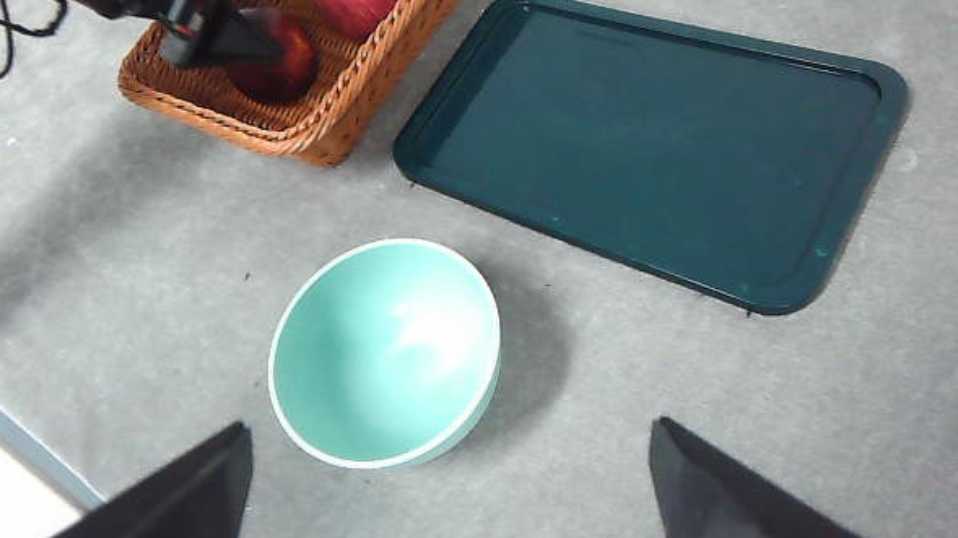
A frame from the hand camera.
Question: how far ahead along the gripper direction is the dark tray at 659,138
A) 13in B) 3in C) 6in D) 1in
Answer: A

Question: Tell me the sideways offset of the dark tray at 659,138 relative to the end effector.
A) 5in right B) 5in left
Answer: A

Question: Distance, please: fingertips to the bowl at 384,351.
A) 12in B) 20in
Answer: A

